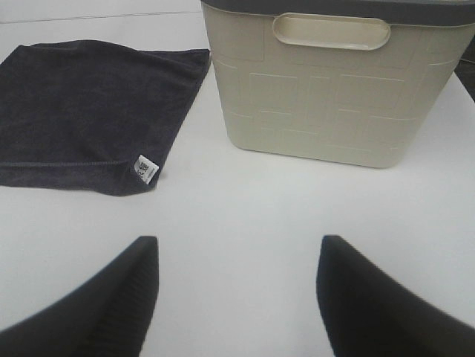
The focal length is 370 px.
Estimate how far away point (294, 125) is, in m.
0.407
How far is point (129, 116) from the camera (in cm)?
51.6
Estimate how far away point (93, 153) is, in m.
0.472
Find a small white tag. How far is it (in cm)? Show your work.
Position in the image: (145, 169)
Opposite edges: (135, 163), (153, 175)
Span in the image = √((153 − 135)² + (175 − 163)²) = 22 px
True span ≈ 2.5 cm
Distance from the camera = focal length × true span / span in the image = 370 × 2.5 / 22 = 42.0 cm
